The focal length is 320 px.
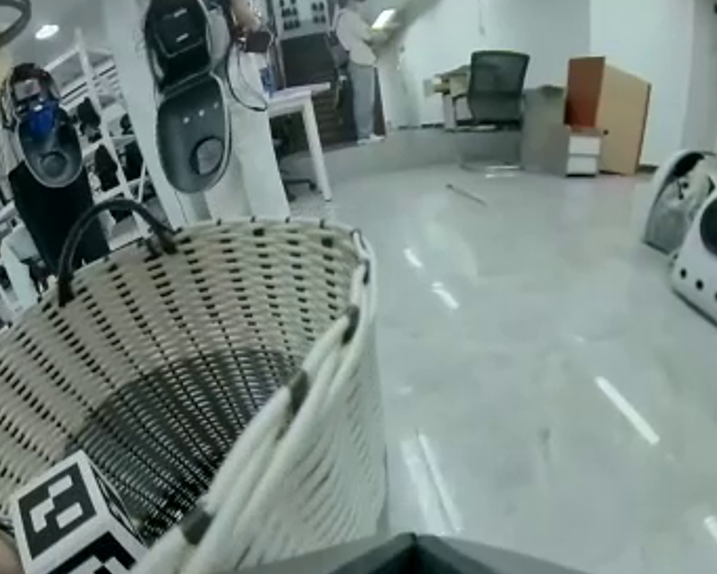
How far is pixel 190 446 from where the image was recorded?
1.224 ft

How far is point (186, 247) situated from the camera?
30.1cm

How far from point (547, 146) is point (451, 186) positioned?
3.393ft

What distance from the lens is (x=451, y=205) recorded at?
1.77 meters

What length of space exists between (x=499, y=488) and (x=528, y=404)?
7.26 inches

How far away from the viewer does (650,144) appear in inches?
93.83

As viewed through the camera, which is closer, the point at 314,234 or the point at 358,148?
the point at 314,234

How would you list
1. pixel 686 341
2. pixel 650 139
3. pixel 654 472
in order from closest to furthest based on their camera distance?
1. pixel 654 472
2. pixel 686 341
3. pixel 650 139

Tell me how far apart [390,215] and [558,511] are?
1.62 meters

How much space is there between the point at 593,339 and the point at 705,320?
1.325ft

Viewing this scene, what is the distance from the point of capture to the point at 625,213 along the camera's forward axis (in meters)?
1.39

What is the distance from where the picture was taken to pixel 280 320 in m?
0.31

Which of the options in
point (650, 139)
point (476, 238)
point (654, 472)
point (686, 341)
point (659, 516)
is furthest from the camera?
point (650, 139)

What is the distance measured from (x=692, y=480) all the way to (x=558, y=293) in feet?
2.00

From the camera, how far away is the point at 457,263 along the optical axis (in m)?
1.07

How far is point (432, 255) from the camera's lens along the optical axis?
1.17 m

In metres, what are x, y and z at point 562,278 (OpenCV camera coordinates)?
(0.617, -0.056, 0.866)

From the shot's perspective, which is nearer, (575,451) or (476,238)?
(575,451)

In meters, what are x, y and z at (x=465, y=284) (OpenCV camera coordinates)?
(0.319, -0.015, 0.930)

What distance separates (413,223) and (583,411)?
1.24m

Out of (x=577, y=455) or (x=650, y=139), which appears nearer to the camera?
(x=577, y=455)

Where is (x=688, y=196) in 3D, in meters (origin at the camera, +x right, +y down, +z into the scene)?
(1.104, -0.416, 0.778)

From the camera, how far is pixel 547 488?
0.34 metres
